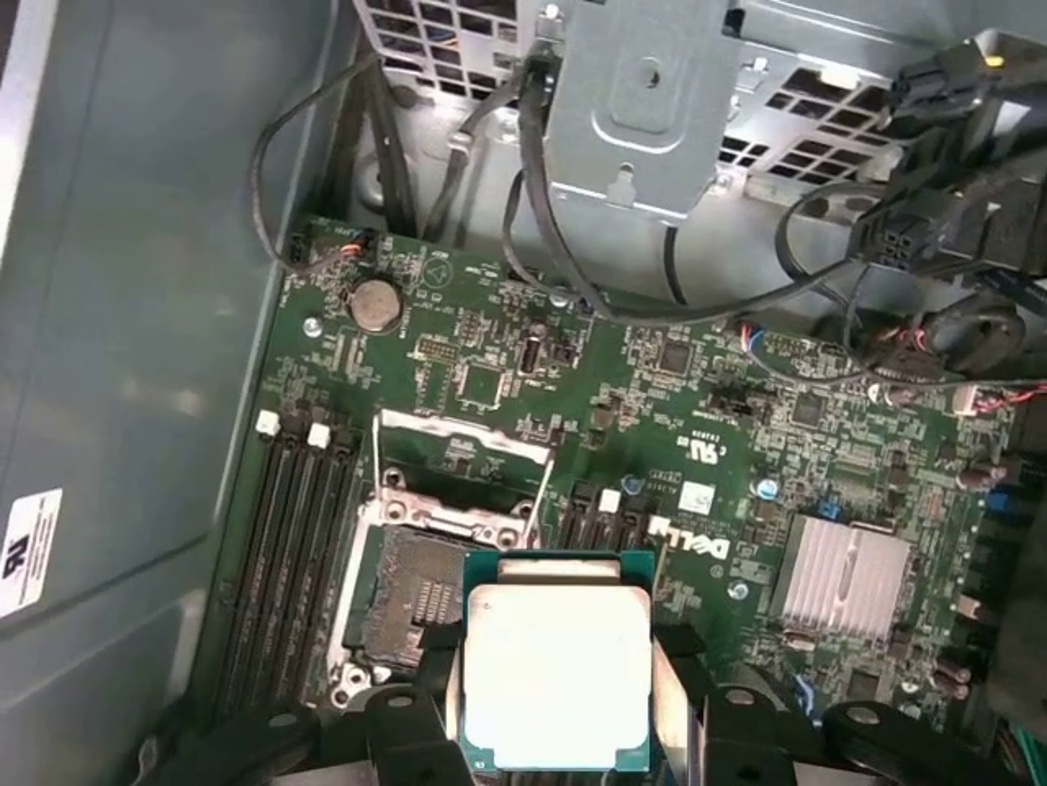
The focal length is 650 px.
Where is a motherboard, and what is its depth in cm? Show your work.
Position in the image: (449, 408)
Opposite edges: (240, 465), (968, 620)
Span in the image = √((968 − 240)² + (620 − 465)²) = 744 px
Real span ≈ 31.0 cm
Distance = focal length × real span ÷ span in the image = 650 × 31.0 ÷ 744 = 27.1 cm
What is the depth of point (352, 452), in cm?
26.1
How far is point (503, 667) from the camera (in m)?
0.143
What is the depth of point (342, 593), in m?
0.267
